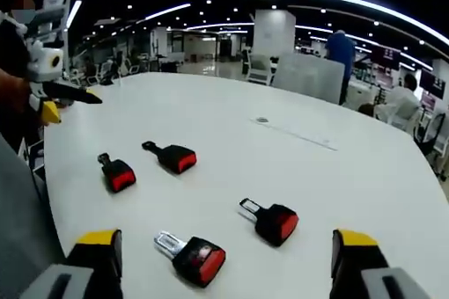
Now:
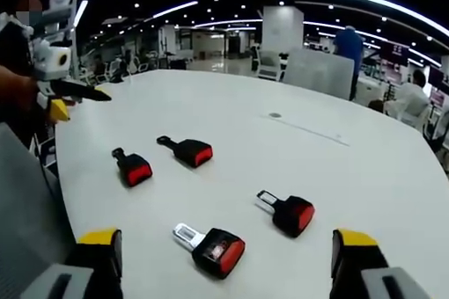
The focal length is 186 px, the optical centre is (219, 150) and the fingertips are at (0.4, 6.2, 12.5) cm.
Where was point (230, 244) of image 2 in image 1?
[210, 253]
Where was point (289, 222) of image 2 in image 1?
[271, 230]
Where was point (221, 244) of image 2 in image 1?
[201, 252]
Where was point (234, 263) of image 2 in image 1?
[215, 272]
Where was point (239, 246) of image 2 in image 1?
[220, 255]
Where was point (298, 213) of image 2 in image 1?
[281, 221]
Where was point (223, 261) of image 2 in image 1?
[203, 270]
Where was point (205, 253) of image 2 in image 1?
[185, 262]
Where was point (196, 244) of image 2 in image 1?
[177, 253]
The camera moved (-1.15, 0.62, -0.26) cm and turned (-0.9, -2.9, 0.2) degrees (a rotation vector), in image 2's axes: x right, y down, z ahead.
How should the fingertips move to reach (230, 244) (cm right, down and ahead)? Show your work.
Same point in image 1: (210, 253)
Lens distortion: too large to triangulate
Depth ≈ 18.2 cm
Right of the camera ≈ 1.2 cm
Down from the camera ≈ 10.2 cm
Offset = (right, down, depth) − fingertips = (1.2, 10.2, 18.2) − (0.4, 6.2, 12.5) = (0.8, 4.0, 5.7) cm
Would closing now pinch that exact spot? no
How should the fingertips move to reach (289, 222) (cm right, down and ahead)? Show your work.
Same point in image 1: (271, 230)
Lens distortion: too large to triangulate
Depth ≈ 21.1 cm
Right of the camera ≈ 8.8 cm
Down from the camera ≈ 9.0 cm
Offset = (right, down, depth) − fingertips = (8.8, 9.0, 21.1) − (0.4, 6.2, 12.5) = (8.4, 2.8, 8.6) cm
Would closing now pinch that exact spot? no
